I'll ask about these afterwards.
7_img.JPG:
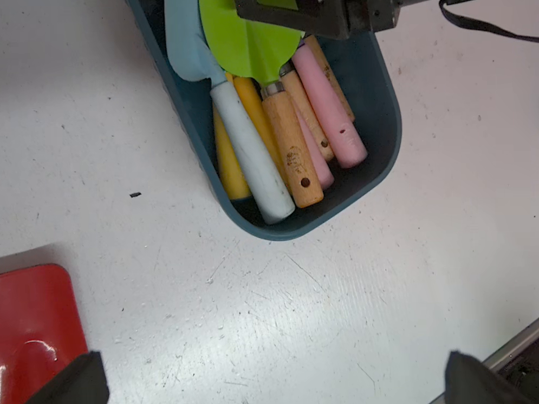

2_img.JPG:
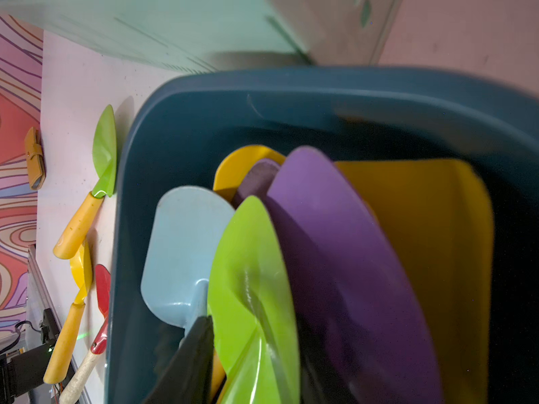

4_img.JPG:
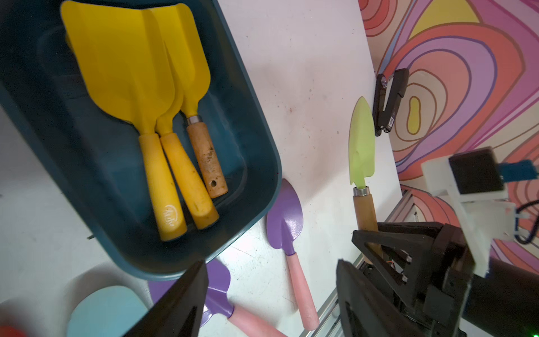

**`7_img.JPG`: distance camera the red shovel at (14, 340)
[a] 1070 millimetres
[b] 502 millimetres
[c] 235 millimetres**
c

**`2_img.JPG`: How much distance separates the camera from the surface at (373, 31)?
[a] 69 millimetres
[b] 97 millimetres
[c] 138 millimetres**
b

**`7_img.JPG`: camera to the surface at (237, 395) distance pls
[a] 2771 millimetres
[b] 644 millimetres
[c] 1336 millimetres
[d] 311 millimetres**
d

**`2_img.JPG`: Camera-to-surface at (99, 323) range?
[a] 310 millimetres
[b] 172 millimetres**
a

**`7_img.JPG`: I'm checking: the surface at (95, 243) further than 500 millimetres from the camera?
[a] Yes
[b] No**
b

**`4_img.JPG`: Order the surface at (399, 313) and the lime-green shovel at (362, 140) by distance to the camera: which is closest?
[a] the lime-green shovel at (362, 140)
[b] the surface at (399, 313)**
b

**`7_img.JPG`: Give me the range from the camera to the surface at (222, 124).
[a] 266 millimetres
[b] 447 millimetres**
a

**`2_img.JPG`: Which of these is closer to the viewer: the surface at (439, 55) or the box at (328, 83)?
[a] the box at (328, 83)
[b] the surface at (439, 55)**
a

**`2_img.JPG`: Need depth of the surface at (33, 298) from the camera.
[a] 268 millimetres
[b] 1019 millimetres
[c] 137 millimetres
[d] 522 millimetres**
d

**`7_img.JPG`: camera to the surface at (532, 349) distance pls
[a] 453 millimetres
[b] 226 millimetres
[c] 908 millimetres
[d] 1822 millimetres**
a

